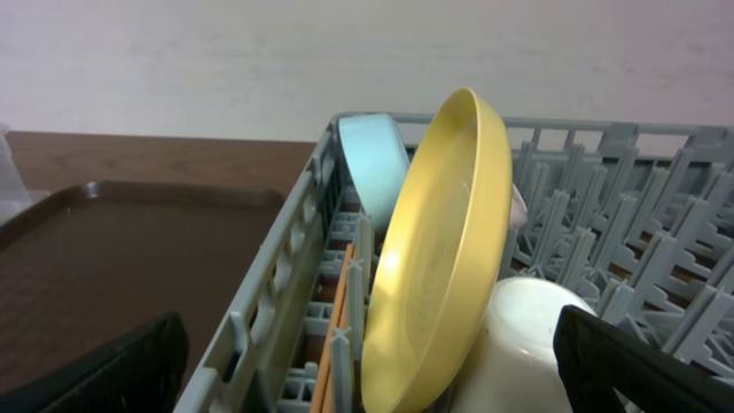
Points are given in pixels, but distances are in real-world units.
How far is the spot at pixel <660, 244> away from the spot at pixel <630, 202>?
Approx. 5.4cm

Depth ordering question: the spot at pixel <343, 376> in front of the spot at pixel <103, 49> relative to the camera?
Yes

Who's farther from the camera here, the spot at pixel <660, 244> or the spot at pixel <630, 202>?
The spot at pixel <630, 202>

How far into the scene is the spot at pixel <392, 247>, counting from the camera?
Approx. 28.9cm

